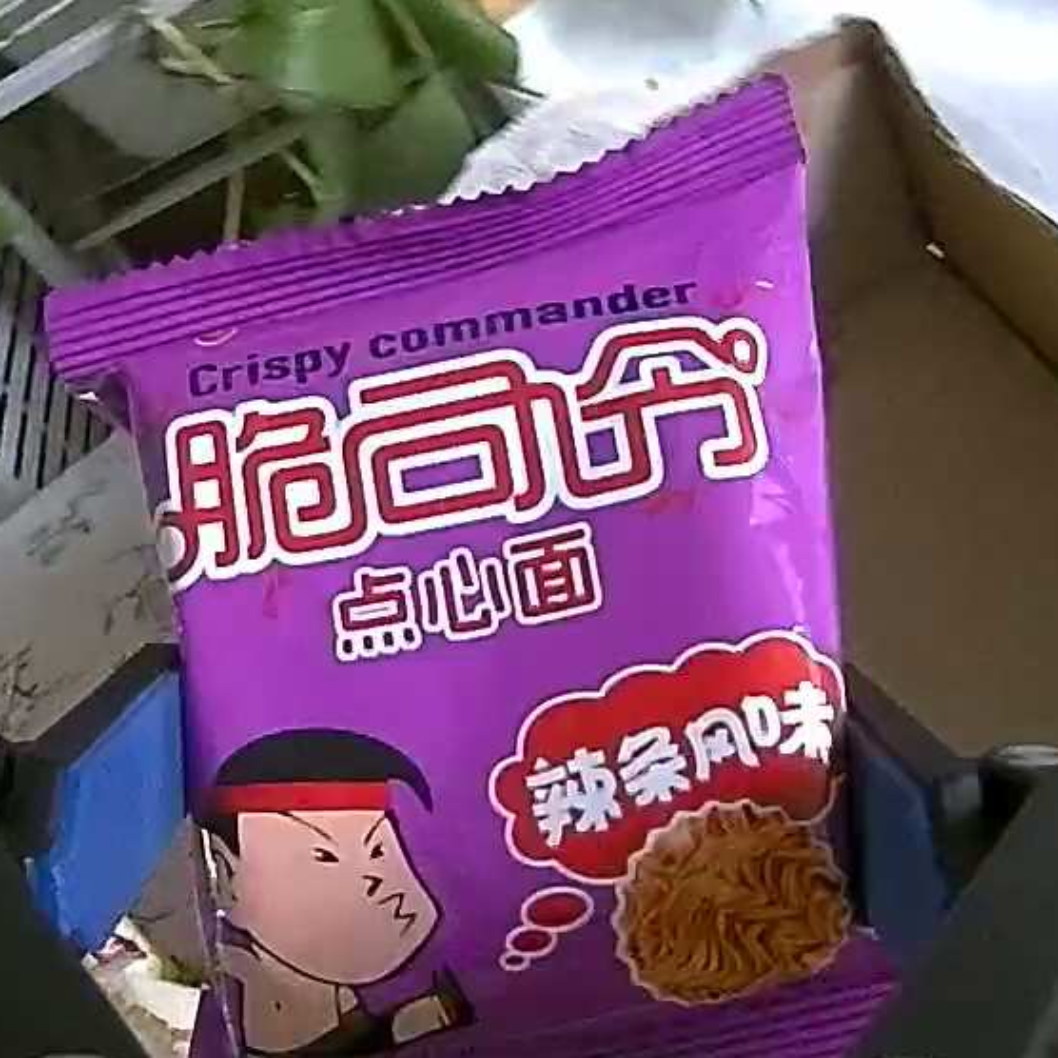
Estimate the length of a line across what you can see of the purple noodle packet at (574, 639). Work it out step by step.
True span ≈ 5.8 cm
Edges: (187, 734), (834, 576)
Apparent span = √((834 − 187)² + (734 − 576)²) = 666 px
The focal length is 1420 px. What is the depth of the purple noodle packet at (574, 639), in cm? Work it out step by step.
Distance from the camera = focal length × true span / apparent span = 1420 × 5.8 / 666 = 12.4 cm
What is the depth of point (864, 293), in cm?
36.7
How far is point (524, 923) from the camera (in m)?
0.112
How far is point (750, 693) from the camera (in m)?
0.115
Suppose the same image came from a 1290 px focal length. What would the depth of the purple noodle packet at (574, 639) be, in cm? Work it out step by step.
Distance from the camera = focal length × true span / apparent span = 1290 × 5.8 / 666 = 11.2 cm
